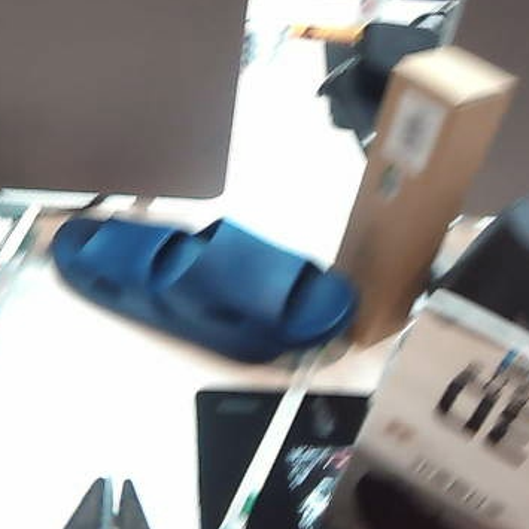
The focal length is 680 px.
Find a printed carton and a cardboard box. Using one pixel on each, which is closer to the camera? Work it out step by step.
Printed carton: at (489, 450), depth ≈ 39.3 cm
Cardboard box: at (422, 188), depth ≈ 55.5 cm
Compare the depths: 39.3 < 55.5
Answer: printed carton
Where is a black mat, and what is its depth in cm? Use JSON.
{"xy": [273, 486], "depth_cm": 56.4}
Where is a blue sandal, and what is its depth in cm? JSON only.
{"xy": [197, 288], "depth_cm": 63.3}
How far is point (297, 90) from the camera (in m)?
1.098
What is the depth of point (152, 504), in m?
0.552
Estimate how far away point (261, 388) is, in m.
0.642
